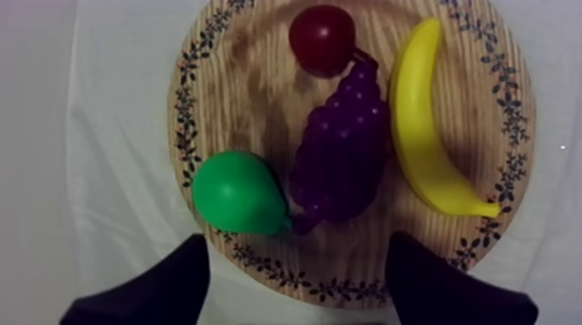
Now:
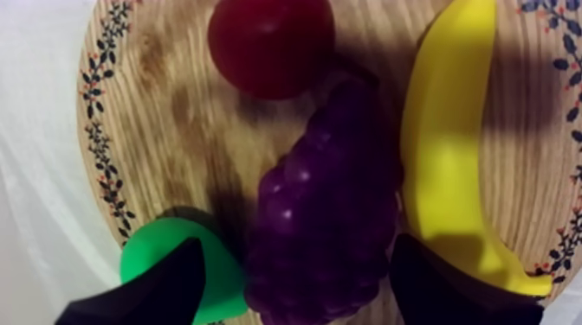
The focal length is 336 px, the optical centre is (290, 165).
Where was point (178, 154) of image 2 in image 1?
[246, 113]
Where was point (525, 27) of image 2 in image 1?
[462, 39]
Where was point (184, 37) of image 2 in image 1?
[263, 37]
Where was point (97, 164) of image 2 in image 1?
[179, 119]
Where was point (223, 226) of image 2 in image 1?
[270, 165]
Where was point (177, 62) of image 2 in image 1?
[256, 52]
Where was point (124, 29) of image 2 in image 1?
[223, 27]
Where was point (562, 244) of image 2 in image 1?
[503, 179]
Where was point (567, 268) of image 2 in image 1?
[511, 200]
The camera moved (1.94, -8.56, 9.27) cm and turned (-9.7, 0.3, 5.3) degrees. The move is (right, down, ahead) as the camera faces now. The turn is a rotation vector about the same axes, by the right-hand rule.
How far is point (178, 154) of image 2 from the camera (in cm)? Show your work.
Match in image 1: (246, 113)
Lens distortion: small
Corrected for the turn = (246, 113) rotated by (9.7, -0.3, -5.3) degrees = (235, 57)
Parallax in y = 57 − 154 = -97 px
Pixels from centre = 57 − 165 = -108 px
Depth = (focal length × move down − pixels from centre × move ahead) / parallax = (336 × (-8.56) − (-108) × 9.27) / (-97) = (-2876.16 − (-1001.16)) / (-97) = -1875 / (-97) = 19.3 cm
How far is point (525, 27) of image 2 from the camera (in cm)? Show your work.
Match in image 1: (462, 39)
Lens distortion: too large to triangulate
Estimated depth ≈ 10.9 cm
